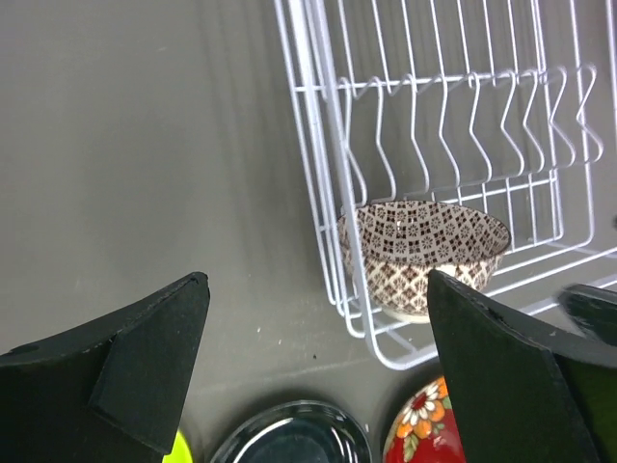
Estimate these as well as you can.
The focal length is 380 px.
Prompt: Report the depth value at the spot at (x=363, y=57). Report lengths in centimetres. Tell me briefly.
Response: Measured from the camera, the spot at (x=363, y=57) is 33cm away.

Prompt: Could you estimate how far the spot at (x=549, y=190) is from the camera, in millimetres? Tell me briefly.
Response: The spot at (x=549, y=190) is at a depth of 418mm.

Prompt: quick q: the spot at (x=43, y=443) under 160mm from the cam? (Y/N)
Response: Y

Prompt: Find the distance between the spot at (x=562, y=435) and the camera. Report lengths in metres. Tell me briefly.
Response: In this image, the depth of the spot at (x=562, y=435) is roughly 0.07m.

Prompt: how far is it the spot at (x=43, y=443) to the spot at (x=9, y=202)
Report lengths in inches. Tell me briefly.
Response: Measured point to point, the spot at (x=43, y=443) and the spot at (x=9, y=202) are 9in apart.

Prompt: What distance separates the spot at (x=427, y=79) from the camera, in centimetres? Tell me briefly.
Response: In camera coordinates, the spot at (x=427, y=79) has a depth of 35cm.

